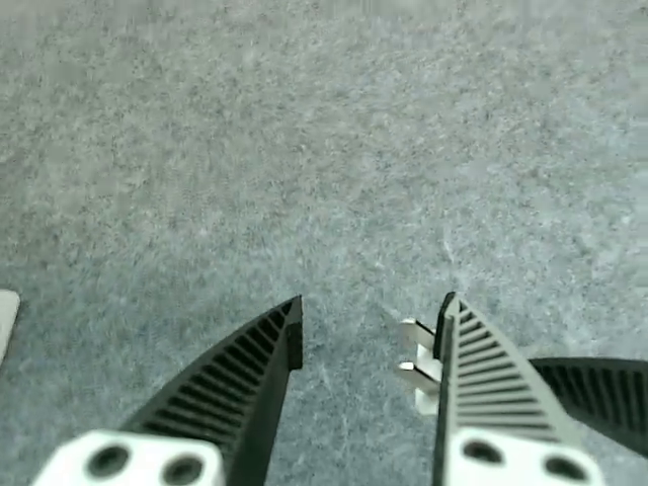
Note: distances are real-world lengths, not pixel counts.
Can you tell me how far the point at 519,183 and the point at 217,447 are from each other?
0.207 meters

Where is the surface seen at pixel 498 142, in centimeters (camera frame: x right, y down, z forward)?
(9.5, -5.0, 24.1)

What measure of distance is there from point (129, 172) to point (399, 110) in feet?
0.494

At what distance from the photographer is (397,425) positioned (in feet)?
0.687

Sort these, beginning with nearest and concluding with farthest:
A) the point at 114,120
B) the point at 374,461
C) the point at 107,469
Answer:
1. the point at 107,469
2. the point at 374,461
3. the point at 114,120

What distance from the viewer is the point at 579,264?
222 mm

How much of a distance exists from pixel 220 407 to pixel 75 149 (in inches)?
8.66

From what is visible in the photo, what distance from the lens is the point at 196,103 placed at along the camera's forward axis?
0.260m

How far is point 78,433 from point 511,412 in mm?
207

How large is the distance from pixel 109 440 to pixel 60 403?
17.7cm

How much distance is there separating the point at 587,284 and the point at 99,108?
0.895 ft

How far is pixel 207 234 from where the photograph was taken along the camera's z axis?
239 millimetres

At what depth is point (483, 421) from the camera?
0.264 feet

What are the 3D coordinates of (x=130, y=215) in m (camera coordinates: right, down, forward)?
(-0.098, -0.012, 0.245)

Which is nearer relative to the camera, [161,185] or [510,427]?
[510,427]

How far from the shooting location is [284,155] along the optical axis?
248 millimetres

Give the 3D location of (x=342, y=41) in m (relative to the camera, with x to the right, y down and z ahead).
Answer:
(0.015, -0.111, 0.262)

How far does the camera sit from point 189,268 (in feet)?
0.769

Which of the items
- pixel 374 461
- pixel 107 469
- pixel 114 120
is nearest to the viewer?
pixel 107 469

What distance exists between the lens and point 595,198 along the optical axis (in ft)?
0.751

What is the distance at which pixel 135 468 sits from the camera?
70mm

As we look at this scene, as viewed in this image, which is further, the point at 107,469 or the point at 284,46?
the point at 284,46

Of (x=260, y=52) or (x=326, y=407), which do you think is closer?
(x=326, y=407)
